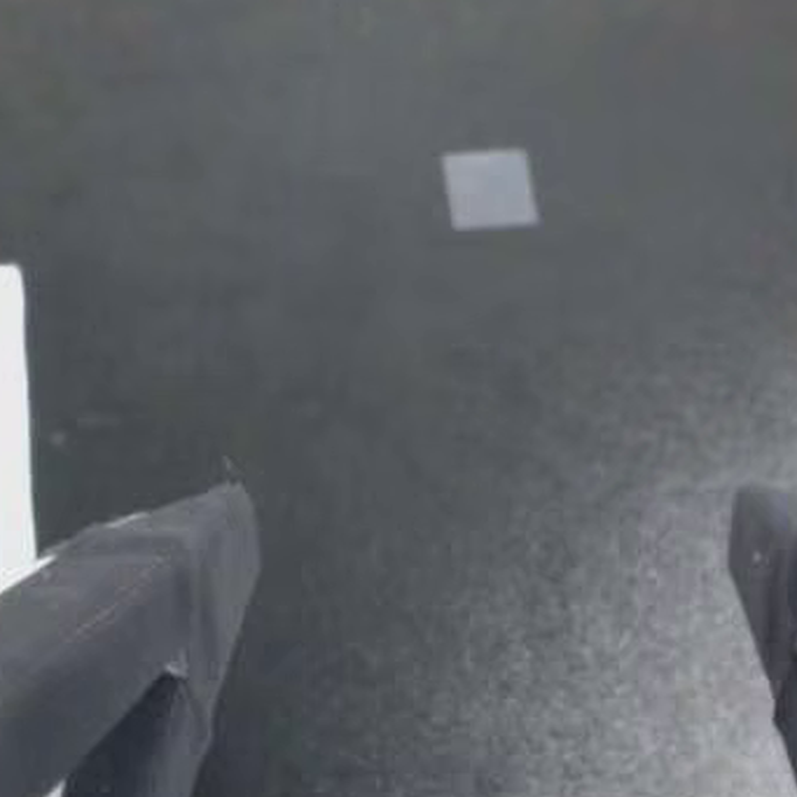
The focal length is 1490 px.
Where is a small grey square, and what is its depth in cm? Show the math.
Pixel: (489, 188)
Opposite edges: (447, 193), (531, 186)
Apparent size = √((531 - 447)² + (193 - 186)²) = 84 px
Real size ≈ 1.8 cm
Depth = focal length × real size / apparent size = 1490 × 1.8 / 84 = 31.9 cm
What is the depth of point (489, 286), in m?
0.317
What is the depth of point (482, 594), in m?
0.296
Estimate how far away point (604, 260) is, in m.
0.322
